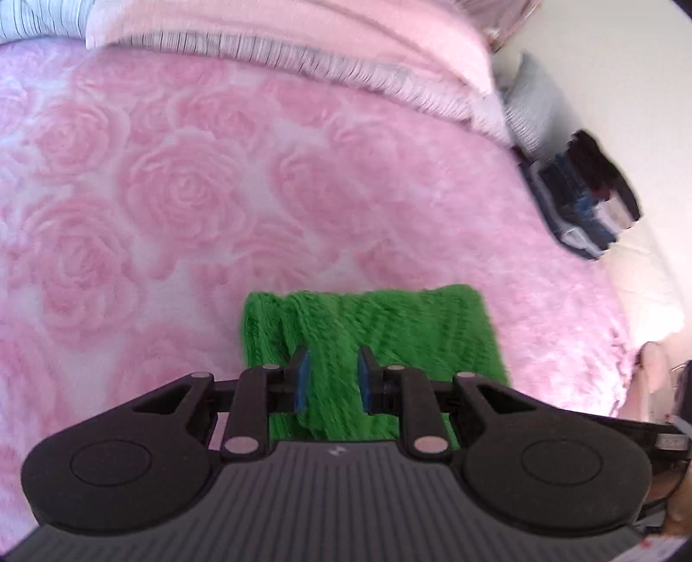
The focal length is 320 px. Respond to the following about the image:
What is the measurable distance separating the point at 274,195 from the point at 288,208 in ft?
0.07

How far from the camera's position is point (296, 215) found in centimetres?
30.6

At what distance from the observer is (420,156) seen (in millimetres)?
510

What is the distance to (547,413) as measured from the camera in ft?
0.21

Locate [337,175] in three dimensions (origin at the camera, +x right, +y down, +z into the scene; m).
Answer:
(0.001, -0.123, 0.369)

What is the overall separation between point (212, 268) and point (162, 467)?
20.2 cm

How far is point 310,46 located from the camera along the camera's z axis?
405mm

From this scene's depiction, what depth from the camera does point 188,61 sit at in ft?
1.13

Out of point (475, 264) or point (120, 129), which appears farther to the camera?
point (475, 264)

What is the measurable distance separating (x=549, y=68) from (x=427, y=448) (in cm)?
185.3

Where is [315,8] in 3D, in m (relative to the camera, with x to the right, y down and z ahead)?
(-0.031, -0.401, 0.354)

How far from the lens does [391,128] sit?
0.51 m

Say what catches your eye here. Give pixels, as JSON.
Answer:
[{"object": "green knit", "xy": [389, 329]}]

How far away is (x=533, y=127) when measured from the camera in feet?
2.52

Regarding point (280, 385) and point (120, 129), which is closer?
point (280, 385)

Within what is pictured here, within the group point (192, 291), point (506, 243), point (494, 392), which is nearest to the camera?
point (494, 392)

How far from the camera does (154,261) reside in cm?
21.4

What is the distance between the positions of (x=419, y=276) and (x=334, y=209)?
0.12 metres
